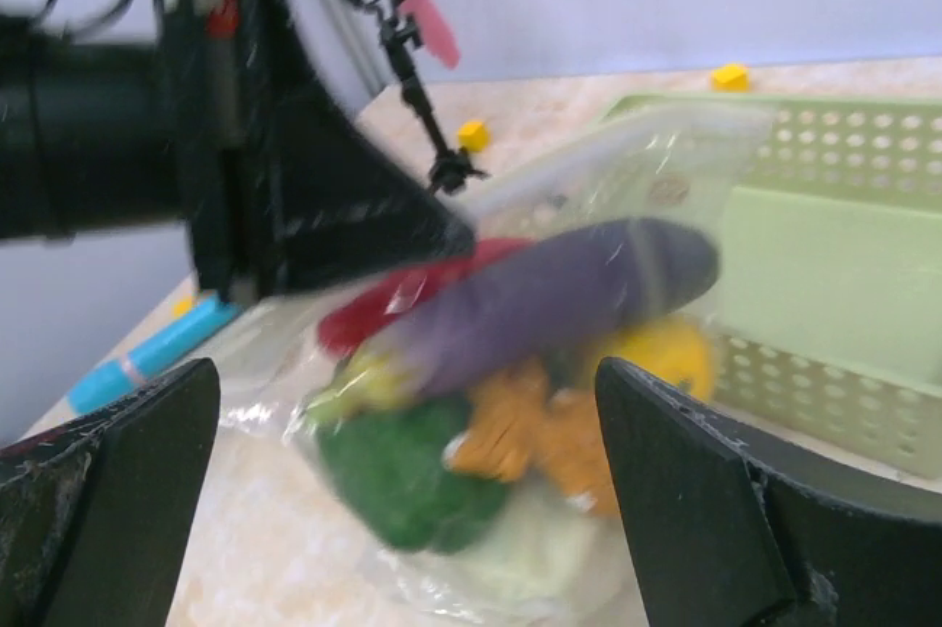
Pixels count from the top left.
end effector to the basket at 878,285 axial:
170 mm
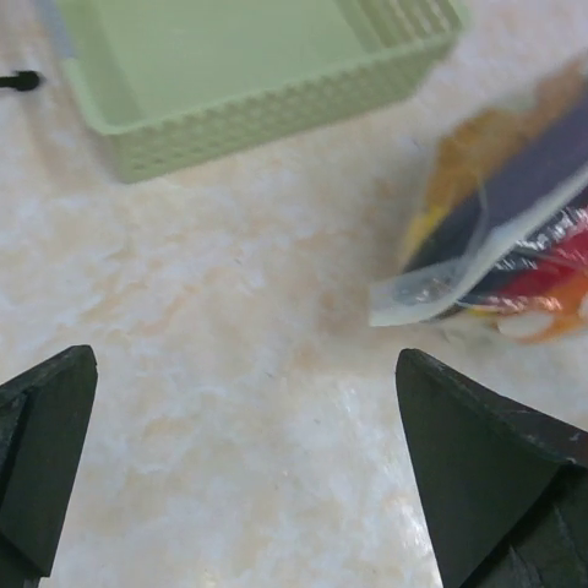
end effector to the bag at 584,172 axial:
114 mm
